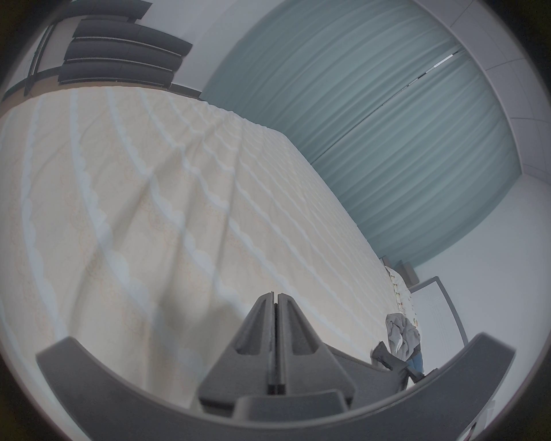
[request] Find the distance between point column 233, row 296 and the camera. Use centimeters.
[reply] The range from the camera to point column 233, row 296 is 15 cm.
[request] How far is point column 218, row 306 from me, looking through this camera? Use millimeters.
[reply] From where the picture was taken, point column 218, row 306 is about 135 mm away.
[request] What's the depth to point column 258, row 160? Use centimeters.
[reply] The range from the camera to point column 258, row 160 is 41 cm.
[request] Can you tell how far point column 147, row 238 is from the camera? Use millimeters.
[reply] The camera is separated from point column 147, row 238 by 118 mm.
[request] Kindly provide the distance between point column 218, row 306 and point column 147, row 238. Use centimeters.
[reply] The distance from point column 218, row 306 to point column 147, row 238 is 10 cm.
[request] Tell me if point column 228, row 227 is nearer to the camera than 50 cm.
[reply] yes
